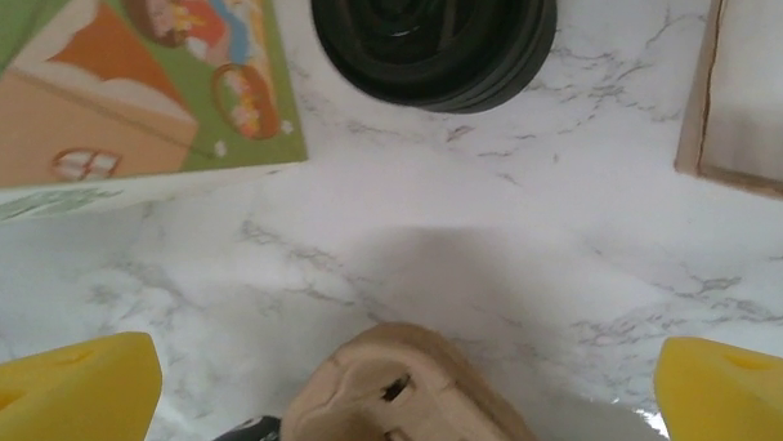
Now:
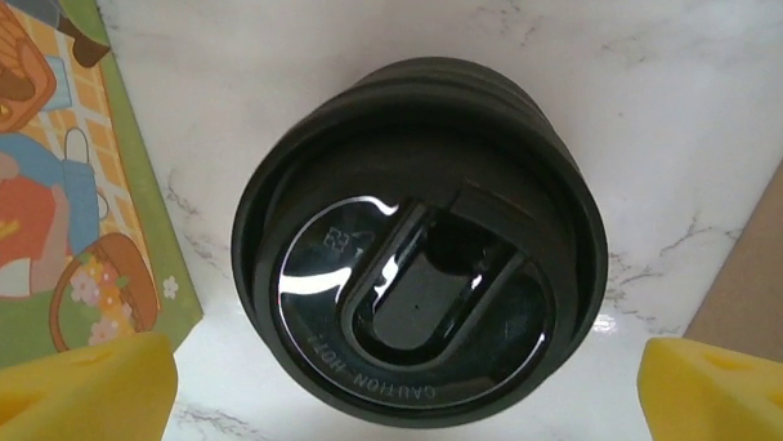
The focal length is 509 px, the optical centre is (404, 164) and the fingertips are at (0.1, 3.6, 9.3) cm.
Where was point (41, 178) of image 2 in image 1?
[219, 13]
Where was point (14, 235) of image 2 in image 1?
[202, 27]
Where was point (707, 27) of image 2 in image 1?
out of view
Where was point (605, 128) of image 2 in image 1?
out of view
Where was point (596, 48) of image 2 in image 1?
out of view
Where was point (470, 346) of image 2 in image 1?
out of view
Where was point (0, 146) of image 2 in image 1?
out of view
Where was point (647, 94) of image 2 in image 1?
out of view
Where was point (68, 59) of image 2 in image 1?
out of view
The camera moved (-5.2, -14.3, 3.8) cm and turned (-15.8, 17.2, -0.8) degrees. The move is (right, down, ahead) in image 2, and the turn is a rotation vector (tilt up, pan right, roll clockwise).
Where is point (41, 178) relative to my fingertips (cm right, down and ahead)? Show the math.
Match in image 1: (219, 13)
Lens distortion: small
Corrected for the turn = (219, 13) rotated by (15.8, -17.2, 0.8) degrees = (-28, -215)
Disparity in y = -215 - 178 = -393 px
Pixels from centre = -215 - 164 = -379 px
Depth = (focal length * move down - pixels from centre * move ahead) / disparity = (509 * (-14.3) - (-379) * 3.8) / (-393) = (-7278.7 - (-1440.2)) / (-393) = -5838.5 / (-393) = 14.9 cm
Right of the camera ~ -10.8 cm
Down from the camera ~ 0.4 cm
From the fingertips = (right, down, depth) - fingertips = (-10.8, 0.4, 14.9) - (0.1, 3.6, 9.3) = (-10.9, -3.2, 5.6) cm
Between the fingers? no
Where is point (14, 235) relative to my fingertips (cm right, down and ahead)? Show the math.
Match in image 1: (202, 27)
Lens distortion: small
Corrected for the turn = (202, 27) rotated by (15.8, -17.2, 0.8) degrees = (-53, -198)
Disparity in y = -198 - 235 = -433 px
Pixels from centre = -198 - 164 = -362 px
Depth = (focal length * move down - pixels from centre * move ahead) / disparity = (509 * (-14.3) - (-362) * 3.8) / (-433) = (-7278.7 - (-1375.6)) / (-433) = -5903.1 / (-433) = 13.6 cm
Right of the camera = (x - centre x) * depth / focal length = (14 - 404) * 13.6 / 509 = -10.4 cm
Down from the camera = (y - centre y) * depth / focal length = (235 - 164) * 13.6 / 509 = 1.9 cm
From the fingertips = (right, down, depth) - fingertips = (-10.4, 1.9, 13.6) - (0.1, 3.6, 9.3) = (-10.5, -1.7, 4.3) cm
Between the fingers? no
